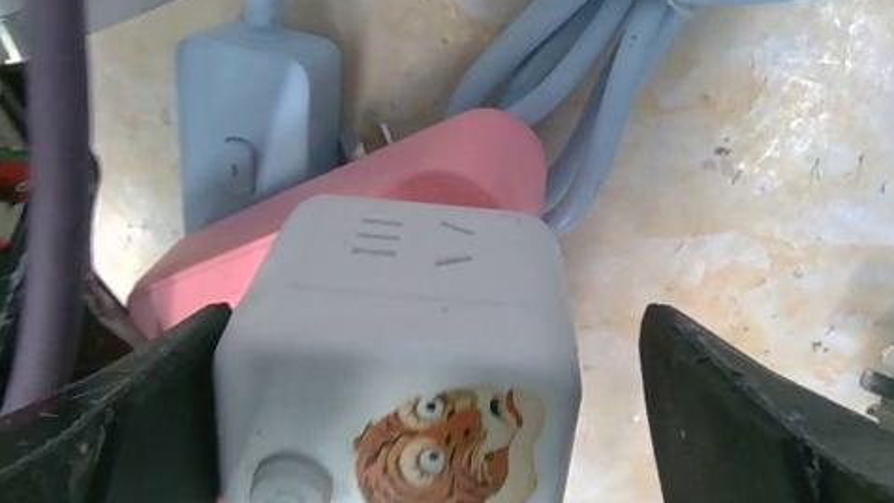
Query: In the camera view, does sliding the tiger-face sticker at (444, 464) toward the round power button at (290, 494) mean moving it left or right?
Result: left
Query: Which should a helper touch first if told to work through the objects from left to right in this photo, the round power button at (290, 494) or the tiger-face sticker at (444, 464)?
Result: the round power button
